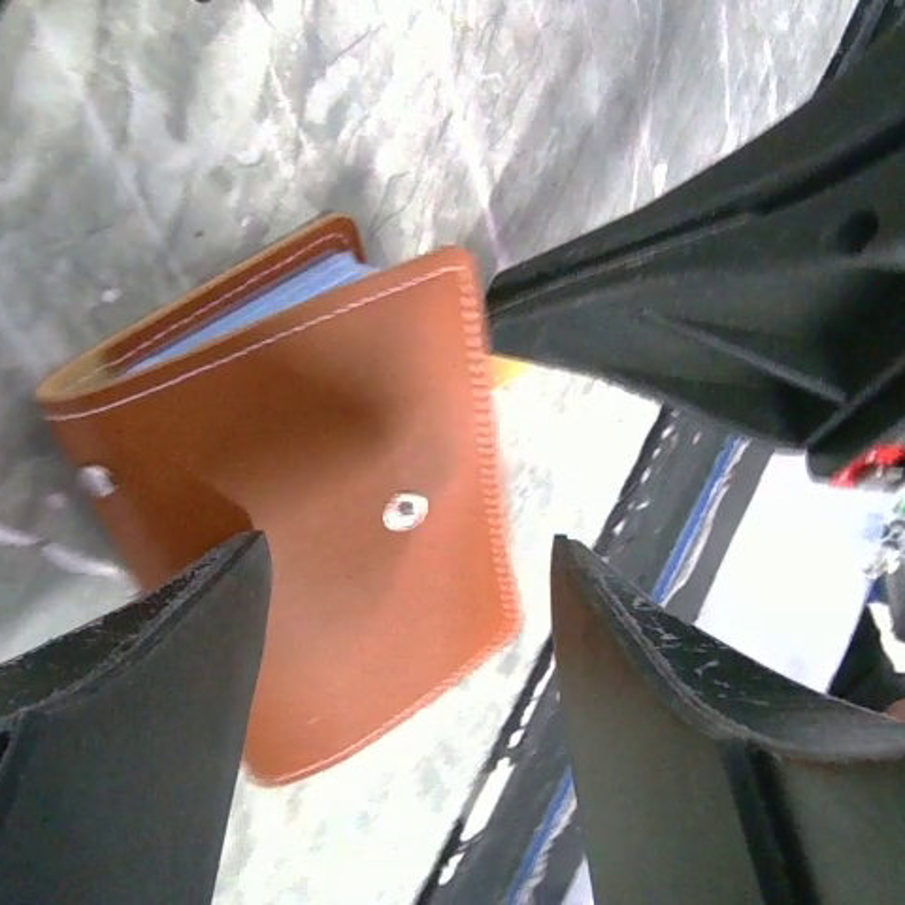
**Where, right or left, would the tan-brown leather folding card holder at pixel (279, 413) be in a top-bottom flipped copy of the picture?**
left

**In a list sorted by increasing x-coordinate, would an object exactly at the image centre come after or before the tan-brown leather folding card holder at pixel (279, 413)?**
after

